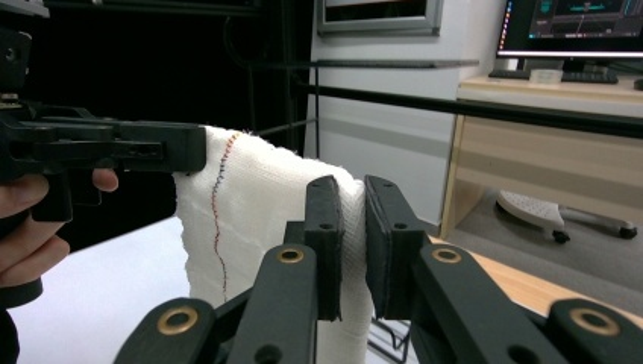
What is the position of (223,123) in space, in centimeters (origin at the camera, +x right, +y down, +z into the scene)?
(-45.9, -27.4, 155.6)

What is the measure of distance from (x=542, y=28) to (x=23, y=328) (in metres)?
1.841

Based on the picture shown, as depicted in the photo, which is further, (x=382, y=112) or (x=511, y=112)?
(x=382, y=112)

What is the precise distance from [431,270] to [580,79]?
1.578m

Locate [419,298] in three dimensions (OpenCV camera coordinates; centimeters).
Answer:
(2.2, 2.6, 7.4)

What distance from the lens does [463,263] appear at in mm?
67

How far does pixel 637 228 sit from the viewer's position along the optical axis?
64.31 inches

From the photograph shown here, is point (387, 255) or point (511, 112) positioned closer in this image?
point (387, 255)

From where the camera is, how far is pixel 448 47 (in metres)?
1.288

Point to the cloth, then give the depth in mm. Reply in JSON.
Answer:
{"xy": [243, 220], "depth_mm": 156}

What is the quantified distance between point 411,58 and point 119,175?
1376 mm

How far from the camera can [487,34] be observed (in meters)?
1.409

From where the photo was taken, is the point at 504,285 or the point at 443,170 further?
the point at 443,170

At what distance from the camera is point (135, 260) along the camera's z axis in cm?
46.0

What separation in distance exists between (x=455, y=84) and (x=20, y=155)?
1397mm

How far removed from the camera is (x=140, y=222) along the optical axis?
1.600 metres

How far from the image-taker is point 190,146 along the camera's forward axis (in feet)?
0.540

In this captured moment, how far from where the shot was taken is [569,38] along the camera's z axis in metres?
1.354
